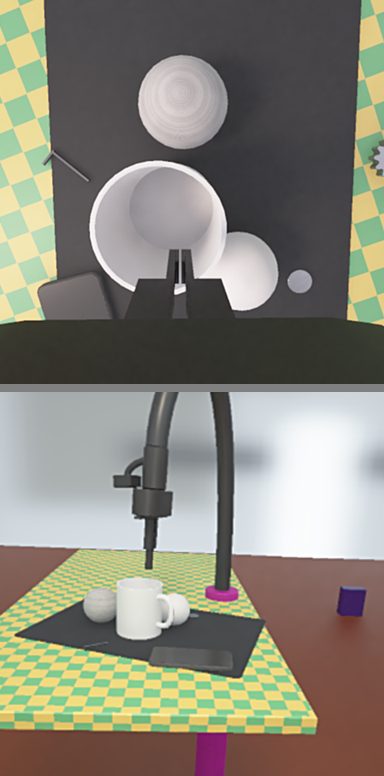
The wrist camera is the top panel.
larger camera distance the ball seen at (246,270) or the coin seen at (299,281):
The coin
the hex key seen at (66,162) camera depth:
274 millimeters
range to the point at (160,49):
267 millimeters
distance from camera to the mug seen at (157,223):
277 millimeters
